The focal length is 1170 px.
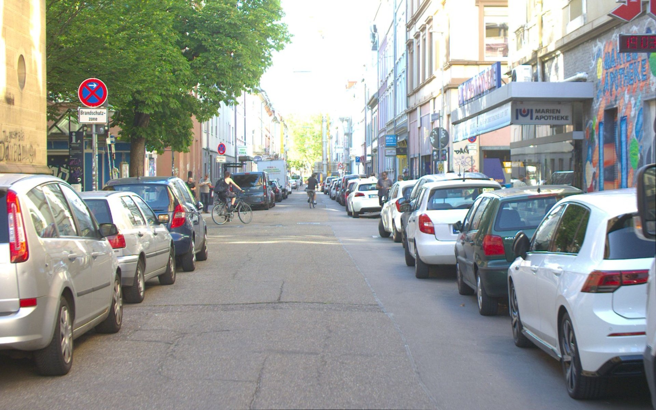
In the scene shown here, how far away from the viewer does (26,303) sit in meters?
8.50

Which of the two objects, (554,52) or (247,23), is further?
(247,23)

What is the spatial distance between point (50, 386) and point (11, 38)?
16712mm

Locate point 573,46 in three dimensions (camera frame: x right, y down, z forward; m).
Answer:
(5.40, -3.33, 25.48)

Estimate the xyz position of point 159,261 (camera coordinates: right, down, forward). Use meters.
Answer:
(-2.13, 0.77, 15.05)

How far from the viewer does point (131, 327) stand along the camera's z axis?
12.0 meters

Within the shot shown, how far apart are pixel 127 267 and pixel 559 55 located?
1741 cm

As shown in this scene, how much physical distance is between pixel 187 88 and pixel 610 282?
105 ft

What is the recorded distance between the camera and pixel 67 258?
9.08 meters

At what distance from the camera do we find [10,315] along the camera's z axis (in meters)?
8.45

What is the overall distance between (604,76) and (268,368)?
51.0 ft

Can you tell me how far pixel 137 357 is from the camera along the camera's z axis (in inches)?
392

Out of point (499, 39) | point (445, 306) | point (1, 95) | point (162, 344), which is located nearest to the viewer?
point (162, 344)

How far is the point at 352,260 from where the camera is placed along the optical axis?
21400mm

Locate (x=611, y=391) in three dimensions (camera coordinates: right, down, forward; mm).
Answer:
(1918, 1272, 7865)

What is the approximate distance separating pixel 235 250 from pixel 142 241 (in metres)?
9.23

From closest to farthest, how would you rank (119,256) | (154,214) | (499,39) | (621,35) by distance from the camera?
(119,256)
(154,214)
(621,35)
(499,39)

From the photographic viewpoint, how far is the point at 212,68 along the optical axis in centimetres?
4598

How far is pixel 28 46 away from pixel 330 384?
737 inches

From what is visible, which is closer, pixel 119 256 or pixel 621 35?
pixel 119 256

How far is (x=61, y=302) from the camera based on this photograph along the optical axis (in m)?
8.61

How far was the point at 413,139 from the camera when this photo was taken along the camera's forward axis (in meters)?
67.9

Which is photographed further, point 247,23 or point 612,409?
point 247,23
